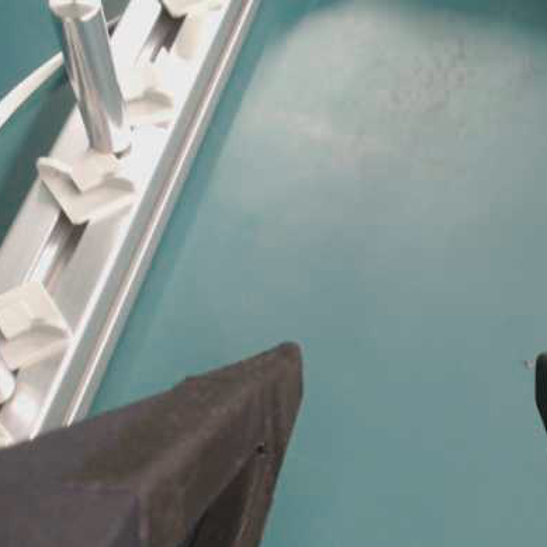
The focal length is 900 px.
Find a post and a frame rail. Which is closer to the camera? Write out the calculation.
Post: at (92, 73), depth ≈ 22.3 cm
Frame rail: at (131, 239), depth ≈ 24.8 cm
Comparison: 22.3 < 24.8
Closer to the camera: post
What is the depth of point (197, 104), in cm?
27.9
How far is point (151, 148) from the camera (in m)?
0.25
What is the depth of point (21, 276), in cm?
23.2
